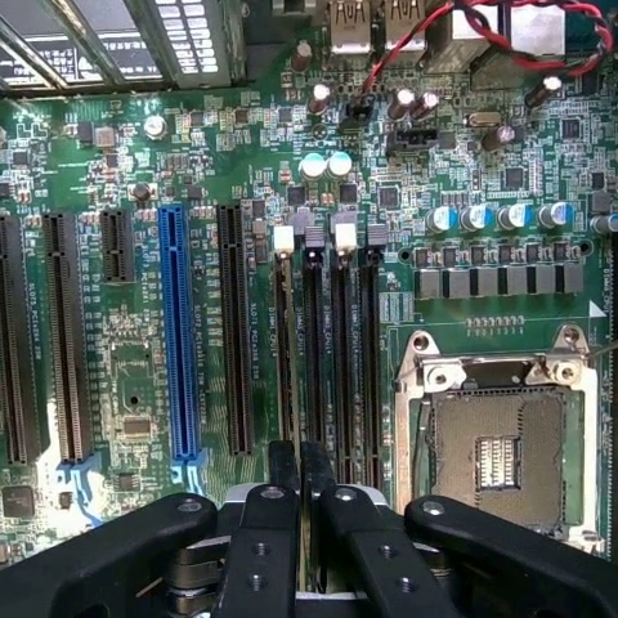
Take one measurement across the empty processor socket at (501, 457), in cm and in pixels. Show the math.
Physical span ≈ 5.0 cm
Opposite edges: (433, 457), (562, 458)
Span in the image = √((562 − 433)² + (458 − 457)²) = 129 px
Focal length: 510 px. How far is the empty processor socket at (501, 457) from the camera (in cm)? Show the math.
Distance = focal length × physical span / span in the image = 510 × 5.0 / 129 = 19.8 cm
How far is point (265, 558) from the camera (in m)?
0.082
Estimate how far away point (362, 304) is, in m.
0.185
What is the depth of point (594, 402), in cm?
19.0
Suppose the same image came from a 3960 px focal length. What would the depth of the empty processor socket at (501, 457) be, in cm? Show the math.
Distance = focal length × physical span / span in the image = 3960 × 5.0 / 129 = 153.5 cm
